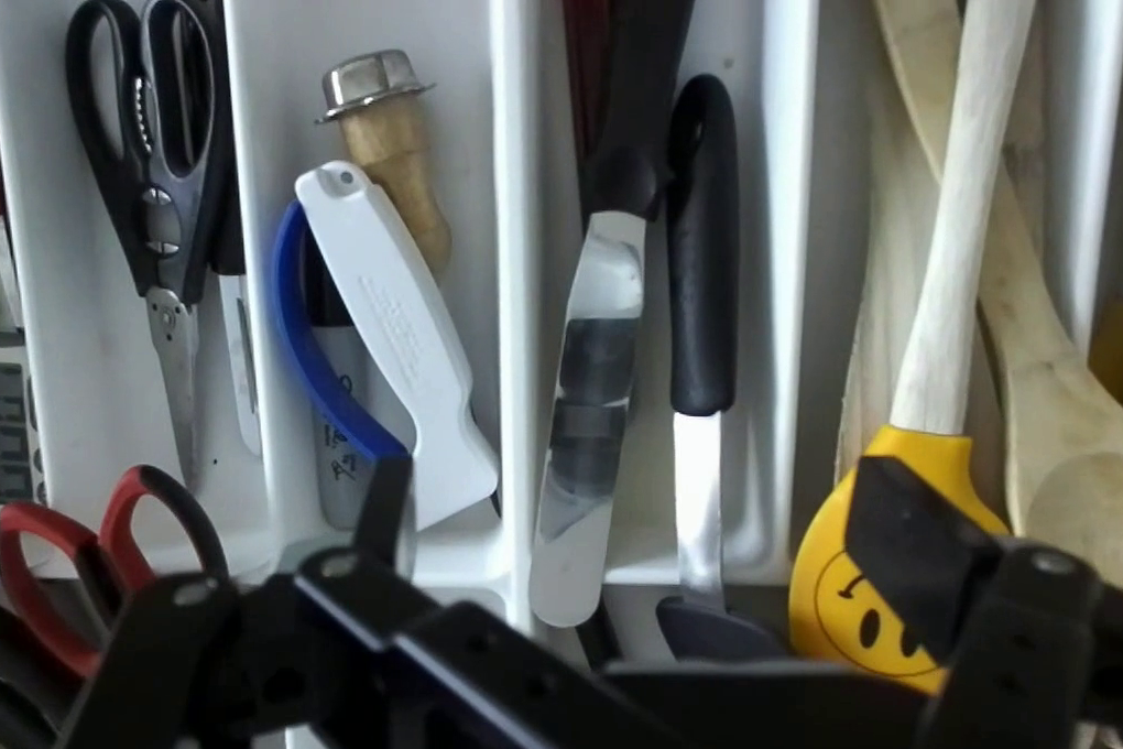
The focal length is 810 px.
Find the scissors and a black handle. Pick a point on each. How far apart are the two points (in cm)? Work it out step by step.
Scissors: at (105, 554), depth ≈ 30.9 cm
Black handle: at (702, 196), depth ≈ 28.7 cm
Offset in the image plane ≈ 25.9 cm
Depth offset = 30.9 − 28.7 = 2.2 cm
Total distance = √(offset in the image plane² + depth offset²) = √(25.9² + 2.2²) = 26.0 cm
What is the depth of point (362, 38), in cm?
30.7
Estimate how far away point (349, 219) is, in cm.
28.0
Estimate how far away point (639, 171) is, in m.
0.291
